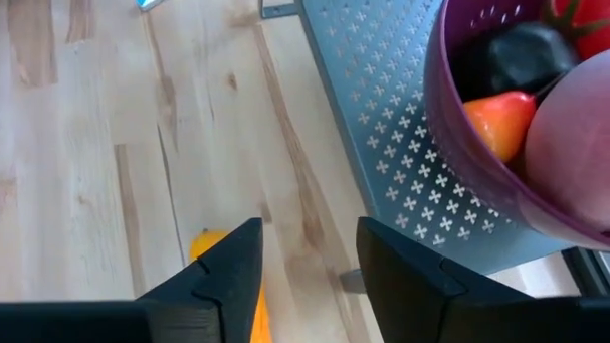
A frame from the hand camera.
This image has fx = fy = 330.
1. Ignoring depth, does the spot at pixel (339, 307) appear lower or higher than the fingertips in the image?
lower
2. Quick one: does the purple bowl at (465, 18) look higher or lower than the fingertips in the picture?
higher
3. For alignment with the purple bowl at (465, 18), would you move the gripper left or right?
right
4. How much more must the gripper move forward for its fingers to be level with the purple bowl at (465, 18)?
about 0.08 m
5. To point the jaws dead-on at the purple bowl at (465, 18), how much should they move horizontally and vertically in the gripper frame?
0.08 m right and 0.07 m up
